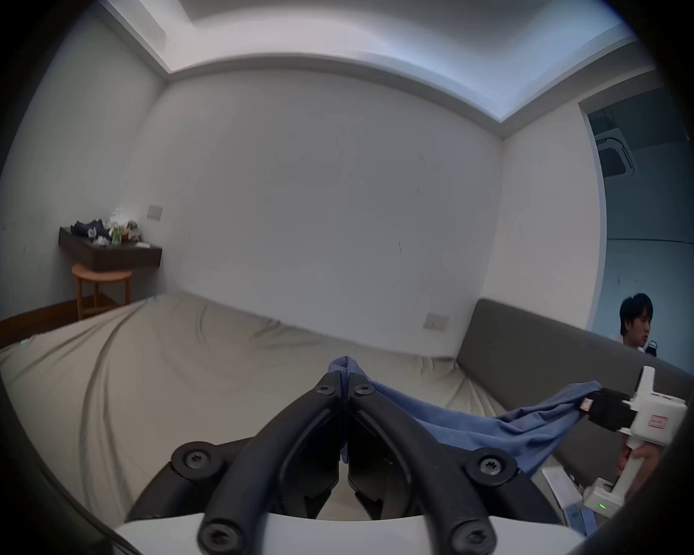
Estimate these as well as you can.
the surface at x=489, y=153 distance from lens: 121 centimetres
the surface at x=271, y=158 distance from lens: 115 centimetres
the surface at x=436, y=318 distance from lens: 130 centimetres
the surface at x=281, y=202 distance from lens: 118 centimetres
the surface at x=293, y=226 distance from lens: 120 centimetres
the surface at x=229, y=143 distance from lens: 111 centimetres
